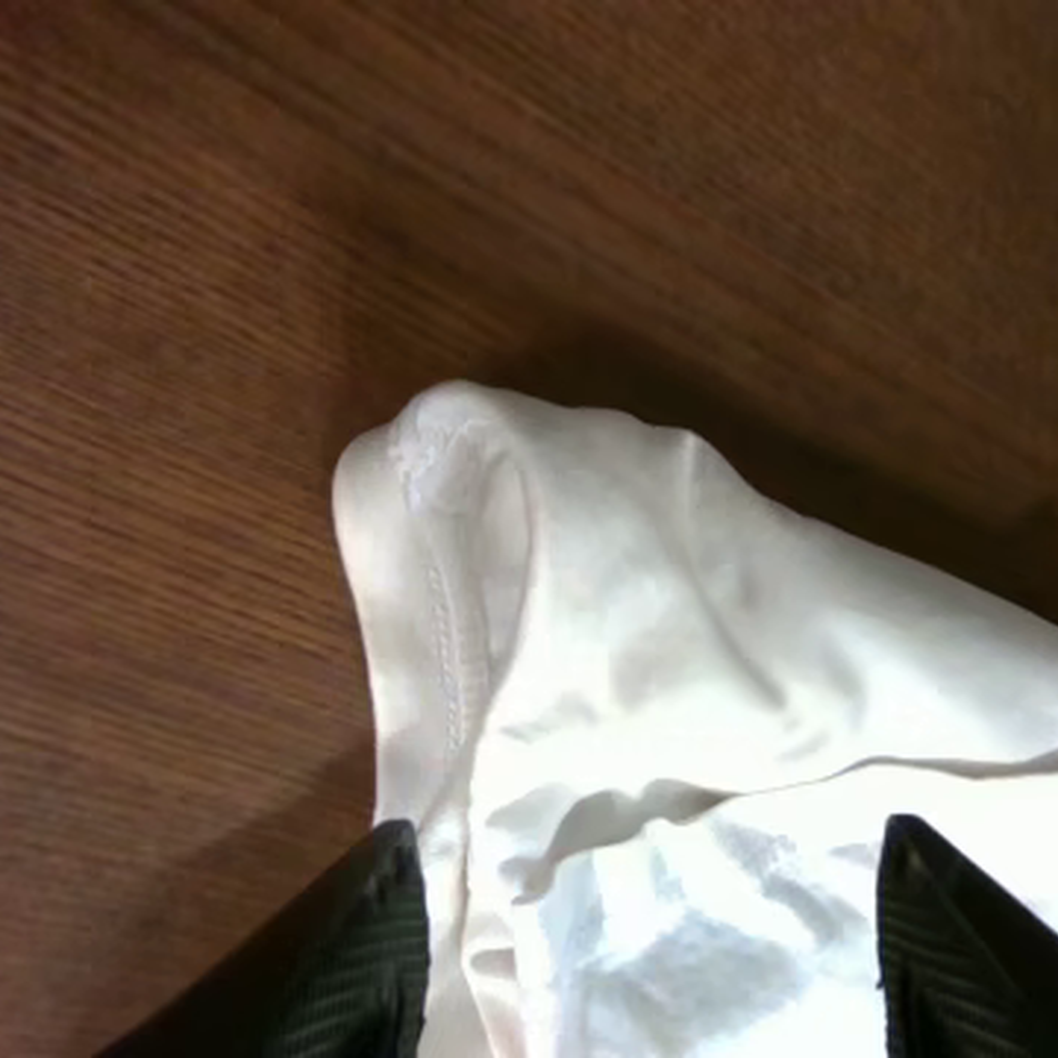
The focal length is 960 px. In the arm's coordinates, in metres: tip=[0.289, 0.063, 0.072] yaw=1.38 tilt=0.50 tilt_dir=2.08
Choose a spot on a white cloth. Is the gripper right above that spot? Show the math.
White cloth: pixel (692, 686)
Spot straight below the gripper: (509, 700)
Error right in the picture: about 0.032 m
Error up in the picture: about -0.001 m
Picture right, in the arm's axes = (cos(yaw), sin(yaw)) = (cos(1.38), sin(1.38)) = (0.190, 0.982)
Picture up, in the arm's axes = (-sin(yaw), cos(yaw)) = (-0.982, 0.190)
Move = error right * picture right + error up * picture up = 0.032 * (0.190, 0.982) + (-0.001) * (-0.982, 0.190) = (0.007, 0.031) m
Goal = tip + move = (0.289, 0.063) + (0.007, 0.031) = (0.296, 0.094) m
Distance to move = sqrt(0.007^2 + 0.031^2) = 0.032 m
Lined up (within 0.02 m)? 0.032 >= 0.02, so no
